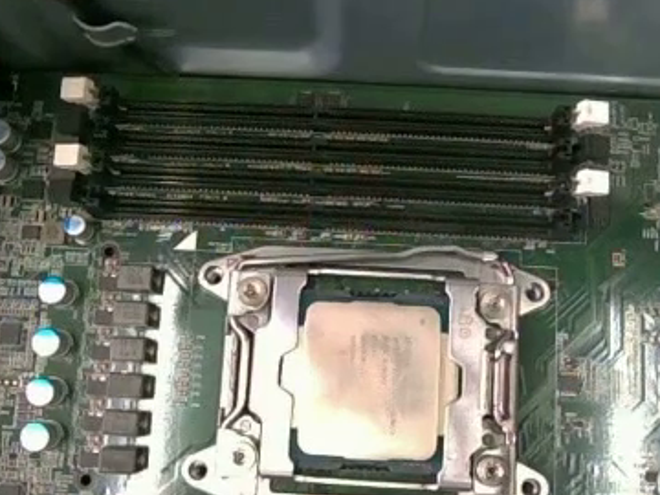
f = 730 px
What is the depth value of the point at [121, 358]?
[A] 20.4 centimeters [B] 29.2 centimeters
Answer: [A] 20.4 centimeters
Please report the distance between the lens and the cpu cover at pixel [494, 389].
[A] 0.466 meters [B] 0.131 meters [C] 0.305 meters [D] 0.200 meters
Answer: [D] 0.200 meters
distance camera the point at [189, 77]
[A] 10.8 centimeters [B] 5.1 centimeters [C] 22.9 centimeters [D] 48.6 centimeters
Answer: [C] 22.9 centimeters
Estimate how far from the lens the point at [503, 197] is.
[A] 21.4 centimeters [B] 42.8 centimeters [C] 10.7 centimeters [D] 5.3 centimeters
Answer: [A] 21.4 centimeters
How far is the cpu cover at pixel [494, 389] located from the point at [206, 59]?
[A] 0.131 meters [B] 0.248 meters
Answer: [A] 0.131 meters
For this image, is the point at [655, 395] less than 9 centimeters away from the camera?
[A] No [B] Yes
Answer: [A] No
